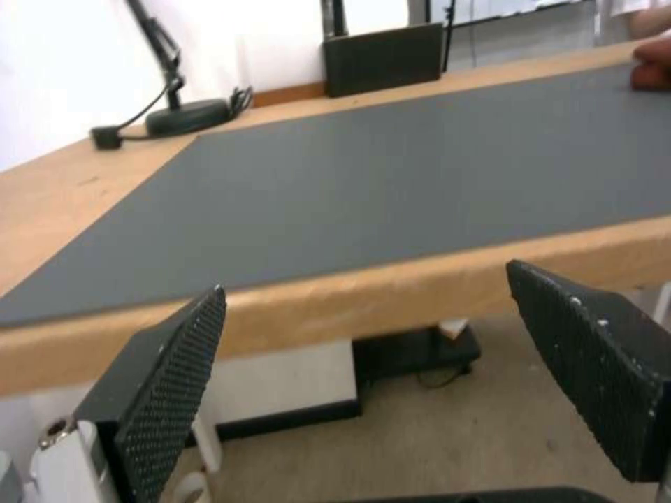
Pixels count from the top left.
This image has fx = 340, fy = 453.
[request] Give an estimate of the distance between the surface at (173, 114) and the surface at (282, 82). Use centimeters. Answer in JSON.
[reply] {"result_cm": 26.3}
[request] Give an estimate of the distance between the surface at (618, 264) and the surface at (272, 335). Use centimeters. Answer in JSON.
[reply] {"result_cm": 17.1}
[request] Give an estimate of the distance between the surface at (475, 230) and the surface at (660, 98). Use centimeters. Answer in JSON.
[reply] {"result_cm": 35.6}
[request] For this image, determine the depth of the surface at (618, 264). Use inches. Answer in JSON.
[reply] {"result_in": 6.5}
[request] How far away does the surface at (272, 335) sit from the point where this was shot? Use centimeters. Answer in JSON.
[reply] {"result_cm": 16.4}
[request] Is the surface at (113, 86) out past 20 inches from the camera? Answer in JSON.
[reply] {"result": true}
